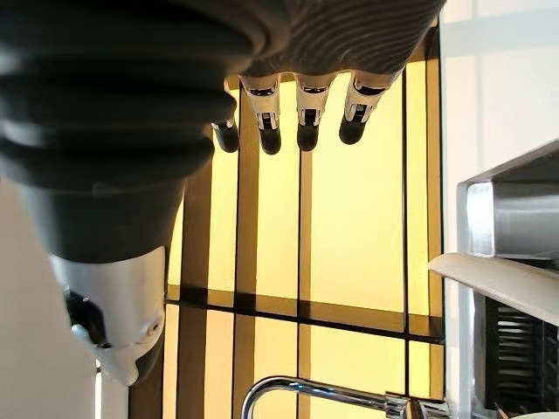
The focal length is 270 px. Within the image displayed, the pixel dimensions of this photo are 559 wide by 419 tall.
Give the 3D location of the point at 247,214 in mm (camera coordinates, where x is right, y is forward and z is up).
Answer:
(-56, 820, 25)

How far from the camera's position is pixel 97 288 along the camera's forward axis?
0.062 metres

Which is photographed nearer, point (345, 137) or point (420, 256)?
point (345, 137)

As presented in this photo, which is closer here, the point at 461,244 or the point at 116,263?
the point at 116,263

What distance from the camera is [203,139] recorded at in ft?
0.209

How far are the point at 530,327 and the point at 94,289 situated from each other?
1.685 feet

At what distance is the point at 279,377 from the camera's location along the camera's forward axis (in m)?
0.554

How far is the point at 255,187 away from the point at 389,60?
0.734 metres

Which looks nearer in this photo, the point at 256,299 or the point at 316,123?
the point at 316,123

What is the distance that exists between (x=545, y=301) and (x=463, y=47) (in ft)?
1.655

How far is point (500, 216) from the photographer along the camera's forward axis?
1.289 feet

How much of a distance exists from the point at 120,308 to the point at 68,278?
13mm

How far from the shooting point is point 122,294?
6.5 centimetres

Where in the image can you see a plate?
(511,276)

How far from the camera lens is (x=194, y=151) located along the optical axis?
0.200ft

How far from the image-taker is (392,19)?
0.230ft

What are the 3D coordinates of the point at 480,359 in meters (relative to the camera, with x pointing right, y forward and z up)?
(0.306, 0.393, -0.195)

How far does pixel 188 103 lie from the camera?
0.180 feet
